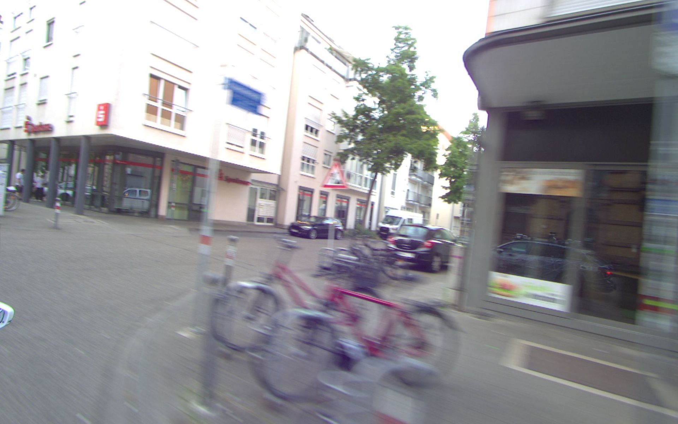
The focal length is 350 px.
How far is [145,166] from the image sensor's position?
55.4 ft

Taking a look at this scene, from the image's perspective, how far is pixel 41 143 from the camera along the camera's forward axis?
734 inches

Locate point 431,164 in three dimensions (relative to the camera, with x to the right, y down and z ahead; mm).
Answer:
(6329, -3777, 24181)

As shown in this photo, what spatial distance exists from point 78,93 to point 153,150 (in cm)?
347

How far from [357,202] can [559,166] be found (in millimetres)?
27132

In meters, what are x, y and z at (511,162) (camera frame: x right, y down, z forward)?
(2.84, -0.94, 5.77)

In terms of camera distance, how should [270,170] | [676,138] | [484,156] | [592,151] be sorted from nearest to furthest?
1. [676,138]
2. [592,151]
3. [484,156]
4. [270,170]

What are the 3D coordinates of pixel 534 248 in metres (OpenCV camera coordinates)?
(3.21, 0.43, 5.75)

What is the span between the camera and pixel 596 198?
9285mm

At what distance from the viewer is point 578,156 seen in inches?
208

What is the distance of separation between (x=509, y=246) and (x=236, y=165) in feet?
48.8

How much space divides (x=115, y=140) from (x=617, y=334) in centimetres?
1684

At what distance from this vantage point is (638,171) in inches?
196

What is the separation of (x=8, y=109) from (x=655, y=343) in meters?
28.6

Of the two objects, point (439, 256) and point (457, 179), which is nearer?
point (439, 256)

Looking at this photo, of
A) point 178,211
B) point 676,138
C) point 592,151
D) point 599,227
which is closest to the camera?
point 676,138

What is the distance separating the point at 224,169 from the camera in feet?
66.5

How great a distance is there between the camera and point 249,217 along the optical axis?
24.4 meters

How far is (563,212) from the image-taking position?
31.8ft

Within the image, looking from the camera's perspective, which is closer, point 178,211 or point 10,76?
point 178,211

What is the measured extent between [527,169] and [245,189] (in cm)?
1849

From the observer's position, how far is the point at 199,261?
28.2 ft
